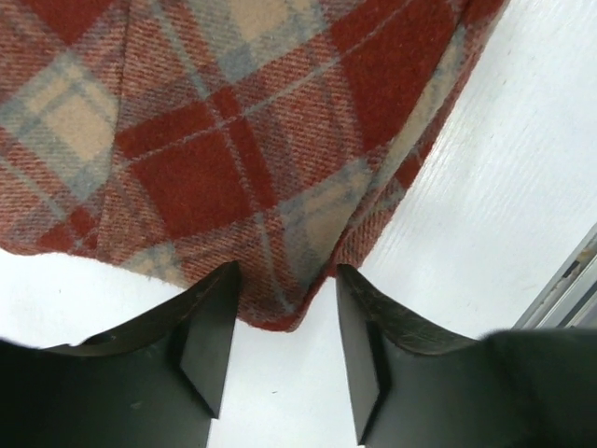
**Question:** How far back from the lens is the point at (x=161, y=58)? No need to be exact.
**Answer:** Close to 14cm.

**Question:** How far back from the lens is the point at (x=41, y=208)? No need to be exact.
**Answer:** Close to 16cm.

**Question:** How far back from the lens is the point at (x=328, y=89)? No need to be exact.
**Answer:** Close to 14cm.

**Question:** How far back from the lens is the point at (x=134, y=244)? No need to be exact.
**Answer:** Close to 17cm.

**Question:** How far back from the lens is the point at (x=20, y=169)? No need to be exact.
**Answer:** Close to 16cm.

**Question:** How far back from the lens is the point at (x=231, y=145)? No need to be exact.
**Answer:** Close to 15cm.

